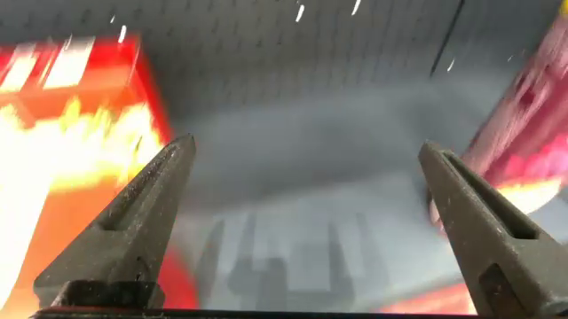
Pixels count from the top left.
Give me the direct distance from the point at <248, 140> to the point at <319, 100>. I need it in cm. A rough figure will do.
Roughly 13 cm in a straight line.
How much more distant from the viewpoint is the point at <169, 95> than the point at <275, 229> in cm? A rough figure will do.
The point at <169, 95> is 9 cm farther back.
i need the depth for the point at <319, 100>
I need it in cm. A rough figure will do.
It's about 43 cm away.
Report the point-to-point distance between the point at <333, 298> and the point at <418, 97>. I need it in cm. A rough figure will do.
Just about 33 cm.
